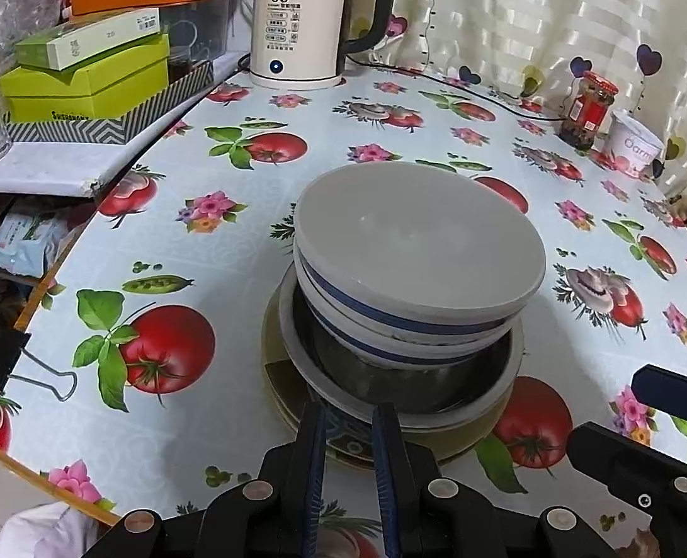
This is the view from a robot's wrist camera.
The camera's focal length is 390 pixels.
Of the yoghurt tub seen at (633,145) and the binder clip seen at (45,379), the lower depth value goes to the binder clip.
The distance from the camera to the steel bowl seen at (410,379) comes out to 6.7 inches.
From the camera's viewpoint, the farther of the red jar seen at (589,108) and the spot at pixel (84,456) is the red jar seen at (589,108).
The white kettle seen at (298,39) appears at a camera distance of 18.2 inches.
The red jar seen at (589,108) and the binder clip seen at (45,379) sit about 29.7 inches from each other.
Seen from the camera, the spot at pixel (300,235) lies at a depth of 5.8 inches.
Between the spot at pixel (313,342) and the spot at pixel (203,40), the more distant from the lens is the spot at pixel (203,40).
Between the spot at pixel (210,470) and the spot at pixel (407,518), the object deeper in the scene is the spot at pixel (210,470).
